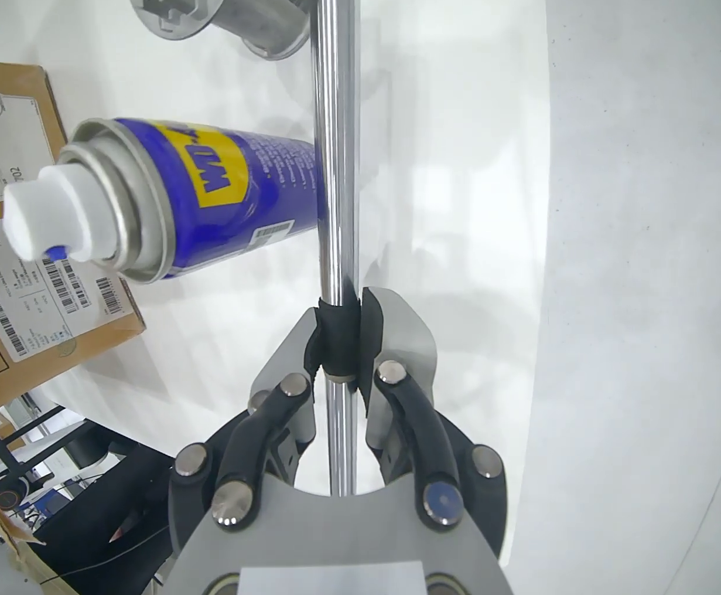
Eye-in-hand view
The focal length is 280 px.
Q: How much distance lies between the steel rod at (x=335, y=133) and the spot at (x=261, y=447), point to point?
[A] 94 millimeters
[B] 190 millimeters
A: [A]
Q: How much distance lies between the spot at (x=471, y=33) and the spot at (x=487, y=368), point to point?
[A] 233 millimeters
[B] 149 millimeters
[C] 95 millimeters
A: [B]
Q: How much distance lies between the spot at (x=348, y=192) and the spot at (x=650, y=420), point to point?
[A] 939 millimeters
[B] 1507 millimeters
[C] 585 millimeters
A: [A]
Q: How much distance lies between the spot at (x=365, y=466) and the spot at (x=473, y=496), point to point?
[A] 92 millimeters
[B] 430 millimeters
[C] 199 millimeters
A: [C]
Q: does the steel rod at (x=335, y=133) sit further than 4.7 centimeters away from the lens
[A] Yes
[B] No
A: [A]
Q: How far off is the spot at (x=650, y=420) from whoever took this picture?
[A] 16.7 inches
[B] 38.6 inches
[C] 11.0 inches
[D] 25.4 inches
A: [D]
